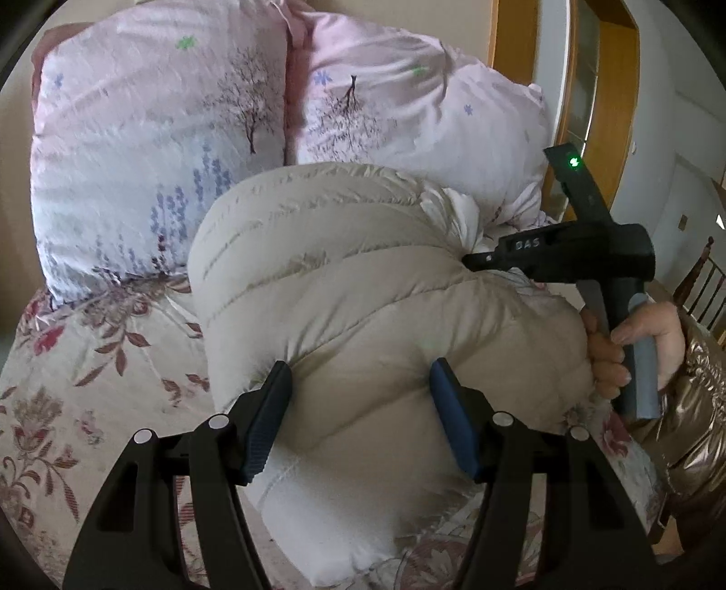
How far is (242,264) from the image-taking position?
14.3 cm

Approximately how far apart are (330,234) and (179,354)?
17.8 centimetres

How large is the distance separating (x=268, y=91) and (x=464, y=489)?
37.3 centimetres

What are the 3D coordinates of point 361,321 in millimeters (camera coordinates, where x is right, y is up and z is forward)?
(0, -11, 123)

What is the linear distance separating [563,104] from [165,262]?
102.9cm

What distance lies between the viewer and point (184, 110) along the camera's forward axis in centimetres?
19.7

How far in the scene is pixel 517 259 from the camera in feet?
0.531

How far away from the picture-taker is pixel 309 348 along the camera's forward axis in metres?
0.117

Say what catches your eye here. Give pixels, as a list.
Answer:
- floral bedspread (91, 363)

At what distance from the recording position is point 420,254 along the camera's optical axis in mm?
154

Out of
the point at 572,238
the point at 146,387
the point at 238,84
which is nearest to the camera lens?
the point at 572,238

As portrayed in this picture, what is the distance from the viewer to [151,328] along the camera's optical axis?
0.725 ft

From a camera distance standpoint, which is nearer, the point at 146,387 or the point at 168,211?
the point at 146,387

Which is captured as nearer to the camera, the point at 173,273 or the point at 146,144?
the point at 146,144

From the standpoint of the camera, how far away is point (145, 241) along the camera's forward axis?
240 mm

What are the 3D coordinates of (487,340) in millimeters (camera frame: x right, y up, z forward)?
(62, -22, 128)

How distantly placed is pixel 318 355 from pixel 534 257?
14.3cm

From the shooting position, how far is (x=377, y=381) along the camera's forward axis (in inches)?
4.20
